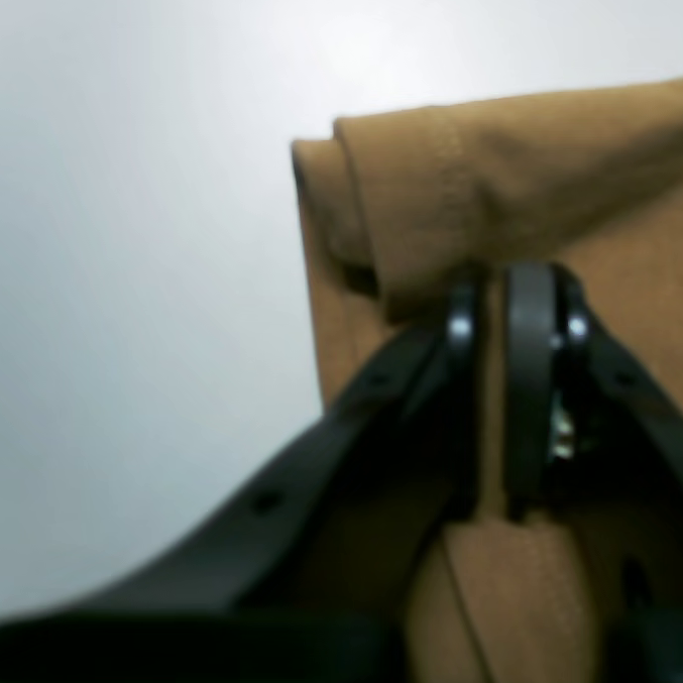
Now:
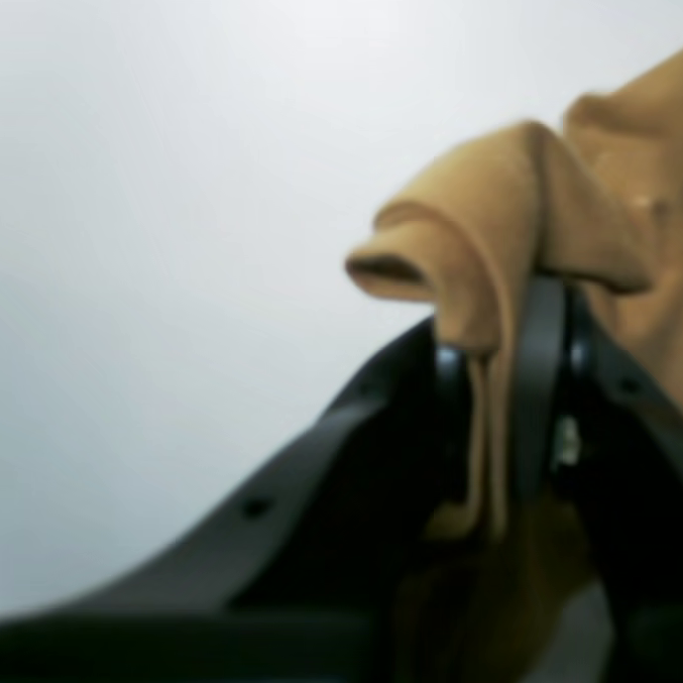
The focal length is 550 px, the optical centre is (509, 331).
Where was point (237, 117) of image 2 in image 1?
out of view
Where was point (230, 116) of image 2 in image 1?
out of view
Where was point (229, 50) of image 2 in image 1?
out of view
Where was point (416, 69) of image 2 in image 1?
out of view
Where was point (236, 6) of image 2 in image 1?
out of view
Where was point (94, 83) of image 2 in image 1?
out of view
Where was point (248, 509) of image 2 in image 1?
on the gripper
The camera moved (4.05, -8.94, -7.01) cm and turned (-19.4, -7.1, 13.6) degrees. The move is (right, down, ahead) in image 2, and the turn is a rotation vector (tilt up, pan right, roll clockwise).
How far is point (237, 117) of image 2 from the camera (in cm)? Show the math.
In image 1: out of view, so can't triangulate
Estimated depth ≈ 12.7 cm
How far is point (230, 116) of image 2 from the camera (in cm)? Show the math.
In image 1: out of view, so can't triangulate
Estimated depth ≈ 12.7 cm
